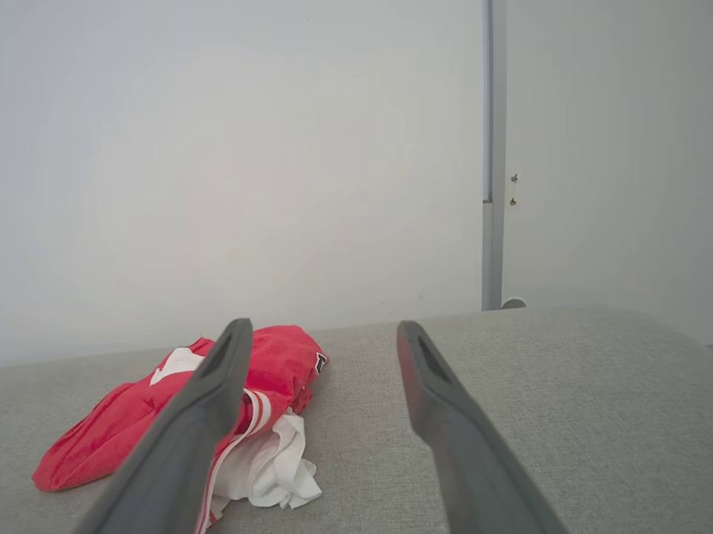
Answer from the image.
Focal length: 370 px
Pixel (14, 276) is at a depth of 0.557 meters.
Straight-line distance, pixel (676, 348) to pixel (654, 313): 0.427 meters.
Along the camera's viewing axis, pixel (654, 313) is 0.720 meters out.
